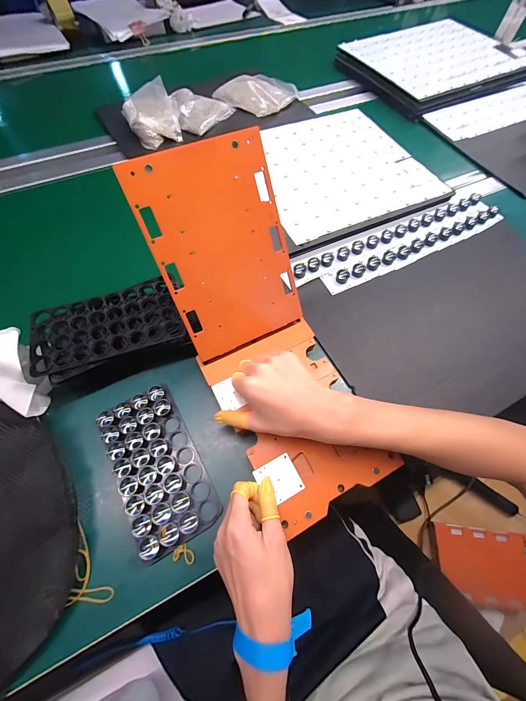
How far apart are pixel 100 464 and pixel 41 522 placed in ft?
0.263

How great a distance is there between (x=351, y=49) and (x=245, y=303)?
37.95 inches

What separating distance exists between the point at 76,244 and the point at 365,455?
3.143 feet

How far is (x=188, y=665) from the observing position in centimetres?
42.1

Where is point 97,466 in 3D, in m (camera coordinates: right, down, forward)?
(-0.218, 0.154, 0.373)

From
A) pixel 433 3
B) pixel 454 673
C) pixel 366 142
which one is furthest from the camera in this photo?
pixel 433 3

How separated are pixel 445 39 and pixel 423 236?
83.5cm

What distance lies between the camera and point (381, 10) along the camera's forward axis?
1.120 meters

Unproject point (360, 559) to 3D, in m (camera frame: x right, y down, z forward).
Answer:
(0.152, 0.325, 0.439)

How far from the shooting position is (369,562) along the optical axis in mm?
446

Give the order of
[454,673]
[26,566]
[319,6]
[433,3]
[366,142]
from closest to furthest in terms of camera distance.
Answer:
[26,566], [454,673], [366,142], [433,3], [319,6]

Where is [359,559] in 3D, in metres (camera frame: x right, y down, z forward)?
(0.149, 0.324, 0.438)

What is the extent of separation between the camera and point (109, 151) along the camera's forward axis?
683 millimetres

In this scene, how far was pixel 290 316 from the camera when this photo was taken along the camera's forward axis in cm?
40.7

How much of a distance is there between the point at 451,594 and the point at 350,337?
0.605 meters

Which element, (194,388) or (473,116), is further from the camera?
(473,116)

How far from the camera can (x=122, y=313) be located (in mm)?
390

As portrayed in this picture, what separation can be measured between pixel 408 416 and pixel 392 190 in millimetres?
507

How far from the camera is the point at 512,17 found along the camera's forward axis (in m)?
0.815

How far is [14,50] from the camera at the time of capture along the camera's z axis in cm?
79.9

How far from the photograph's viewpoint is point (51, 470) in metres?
0.327

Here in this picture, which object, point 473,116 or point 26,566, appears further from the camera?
point 473,116

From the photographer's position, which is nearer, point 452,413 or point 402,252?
point 452,413
